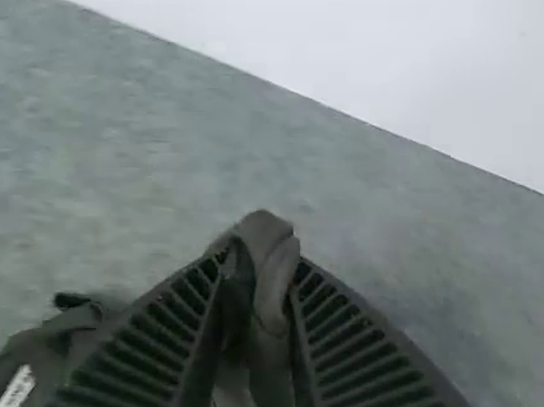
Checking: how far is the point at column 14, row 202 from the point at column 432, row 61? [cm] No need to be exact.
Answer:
Roughly 30 centimetres in a straight line.
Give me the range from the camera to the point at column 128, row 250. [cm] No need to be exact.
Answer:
Approximately 37 centimetres.
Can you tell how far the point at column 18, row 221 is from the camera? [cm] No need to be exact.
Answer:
Depth: 37 centimetres.
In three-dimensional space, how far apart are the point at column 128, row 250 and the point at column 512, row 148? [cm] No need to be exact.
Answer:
The distance is about 30 centimetres.
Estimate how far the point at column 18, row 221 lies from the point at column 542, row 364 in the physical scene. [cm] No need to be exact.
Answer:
Somewhere around 35 centimetres.
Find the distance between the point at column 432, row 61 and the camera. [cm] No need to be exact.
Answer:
I'd estimate 42 centimetres.
